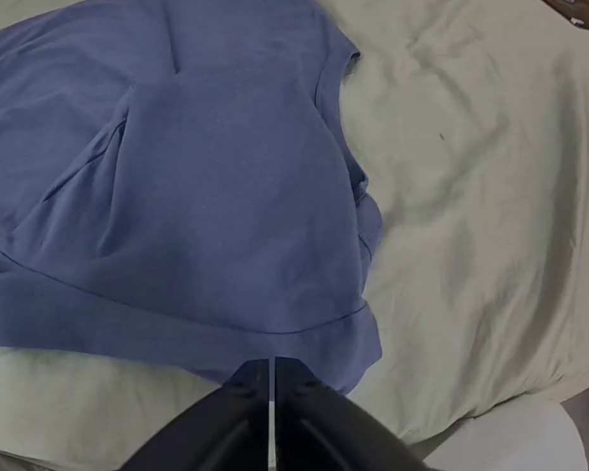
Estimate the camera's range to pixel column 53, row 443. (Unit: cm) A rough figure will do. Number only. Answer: 14
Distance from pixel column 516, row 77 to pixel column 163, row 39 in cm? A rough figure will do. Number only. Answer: 35
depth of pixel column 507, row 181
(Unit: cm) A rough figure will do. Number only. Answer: 23
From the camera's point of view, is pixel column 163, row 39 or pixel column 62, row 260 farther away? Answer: pixel column 163, row 39
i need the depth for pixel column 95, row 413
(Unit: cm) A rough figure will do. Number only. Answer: 15
